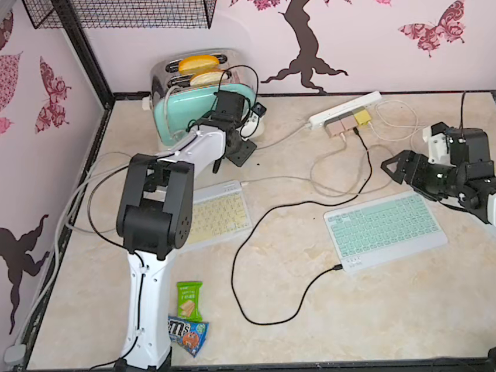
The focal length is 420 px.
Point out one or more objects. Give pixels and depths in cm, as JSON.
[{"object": "pink charger adapter", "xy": [336, 128], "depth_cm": 113.1}, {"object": "black charging cable", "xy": [361, 140], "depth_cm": 113.0}, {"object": "white power strip", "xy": [316, 122], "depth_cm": 113.0}, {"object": "yellow bread slice", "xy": [196, 64], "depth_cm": 103.1}, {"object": "green snack packet", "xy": [189, 295], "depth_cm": 86.0}, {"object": "green wireless keyboard", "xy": [365, 234], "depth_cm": 95.4}]
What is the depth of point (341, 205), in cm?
99.7
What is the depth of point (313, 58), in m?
1.193
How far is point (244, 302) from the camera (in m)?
0.862
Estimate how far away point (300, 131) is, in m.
1.135
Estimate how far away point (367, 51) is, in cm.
118.1
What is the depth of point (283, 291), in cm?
88.0
